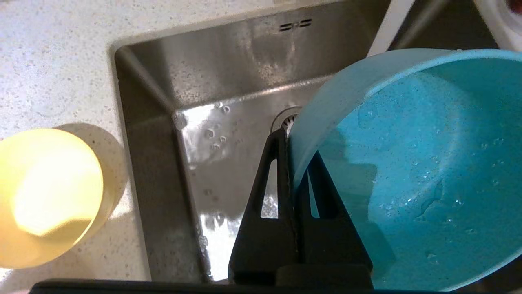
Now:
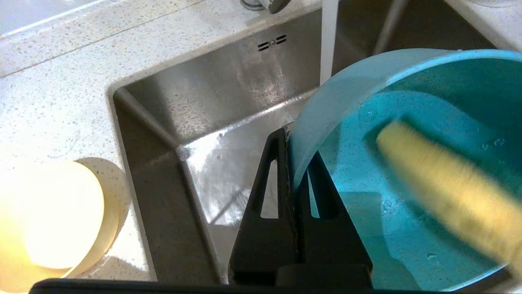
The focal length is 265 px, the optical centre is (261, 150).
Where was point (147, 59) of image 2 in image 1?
[157, 19]
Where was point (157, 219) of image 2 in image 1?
[151, 196]
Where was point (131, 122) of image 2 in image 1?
[130, 83]
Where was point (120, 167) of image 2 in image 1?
[119, 141]
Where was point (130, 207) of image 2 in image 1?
[127, 185]
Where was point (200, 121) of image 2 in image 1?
[202, 90]
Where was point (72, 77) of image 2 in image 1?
[68, 23]
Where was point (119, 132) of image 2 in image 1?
[119, 99]
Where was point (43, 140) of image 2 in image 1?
[33, 94]
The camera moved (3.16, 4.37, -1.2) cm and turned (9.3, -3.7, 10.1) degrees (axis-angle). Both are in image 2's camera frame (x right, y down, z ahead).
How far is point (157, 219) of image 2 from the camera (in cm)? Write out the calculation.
Same point in image 1: (151, 196)
Lens distortion: small
Corrected for the turn = (151, 196) rotated by (-9.3, 3.7, -10.1) degrees = (180, 258)
Parallax in y = 258 - 219 = 39 px
Pixels from centre = 258 - 150 = 108 px
Depth = (focal length * move down - pixels from centre * move ahead) / parallax = (265 * 4.37 - 108 * (-1.2)) / 39 = (1158.05 - (-129.6)) / 39 = 1287.65 / 39 = 33.0 cm
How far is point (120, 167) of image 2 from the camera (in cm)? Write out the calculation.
Same point in image 1: (119, 141)
Lens distortion: small
Corrected for the turn = (119, 141) rotated by (-9.3, 3.7, -10.1) degrees = (143, 207)
Parallax in y = 207 - 167 = 40 px
Pixels from centre = 207 - 150 = 57 px
Depth = (focal length * move down - pixels from centre * move ahead) / parallax = (265 * 4.37 - 57 * (-1.2)) / 40 = (1158.05 - (-68.4)) / 40 = 1226.45 / 40 = 30.7 cm
